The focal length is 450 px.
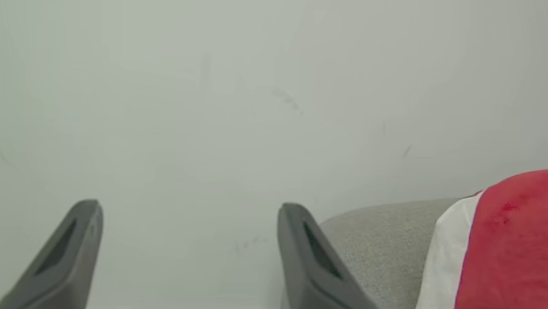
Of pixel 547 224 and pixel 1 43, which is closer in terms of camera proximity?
pixel 547 224

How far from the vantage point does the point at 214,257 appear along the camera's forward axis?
0.704 meters

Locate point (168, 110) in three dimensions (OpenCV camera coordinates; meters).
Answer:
(-0.151, -0.062, 0.615)

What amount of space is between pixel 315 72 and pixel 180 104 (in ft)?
0.613

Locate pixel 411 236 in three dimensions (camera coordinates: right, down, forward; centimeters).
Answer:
(12.7, 7.8, 44.5)

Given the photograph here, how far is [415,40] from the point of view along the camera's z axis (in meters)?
0.605

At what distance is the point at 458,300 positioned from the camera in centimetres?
30.1

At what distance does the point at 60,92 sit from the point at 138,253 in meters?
0.282

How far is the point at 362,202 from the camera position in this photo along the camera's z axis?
68.0cm

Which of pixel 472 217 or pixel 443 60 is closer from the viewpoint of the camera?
pixel 472 217

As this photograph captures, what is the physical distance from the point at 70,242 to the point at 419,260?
366mm

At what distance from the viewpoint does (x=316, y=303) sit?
0.082 meters

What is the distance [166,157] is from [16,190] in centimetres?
25.1

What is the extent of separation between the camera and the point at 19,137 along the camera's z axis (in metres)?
0.614

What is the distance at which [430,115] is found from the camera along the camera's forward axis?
2.100 feet

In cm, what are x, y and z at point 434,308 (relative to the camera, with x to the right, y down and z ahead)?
(10.5, 10.2, 30.9)

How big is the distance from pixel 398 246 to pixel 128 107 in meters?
0.395

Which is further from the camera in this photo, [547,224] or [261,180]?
[261,180]

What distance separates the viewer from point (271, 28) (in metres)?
0.587

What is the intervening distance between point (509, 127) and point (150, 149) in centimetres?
49.1

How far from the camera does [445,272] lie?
12.31 inches
